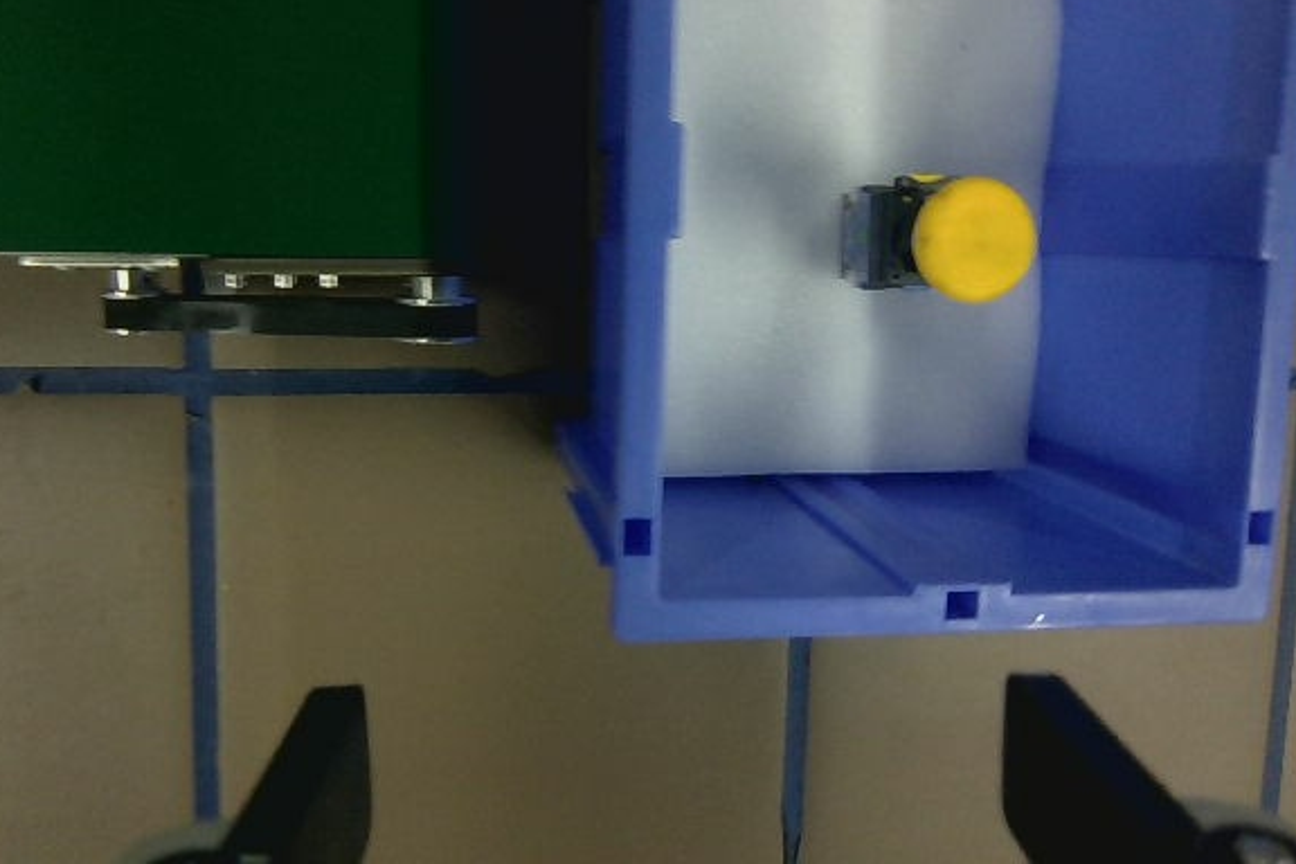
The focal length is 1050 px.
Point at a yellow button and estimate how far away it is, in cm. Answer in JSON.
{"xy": [973, 239], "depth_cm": 31.6}
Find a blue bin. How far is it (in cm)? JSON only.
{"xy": [1139, 514], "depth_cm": 35.2}
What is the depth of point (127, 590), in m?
0.395
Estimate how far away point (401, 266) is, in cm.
32.6
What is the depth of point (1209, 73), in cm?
32.7
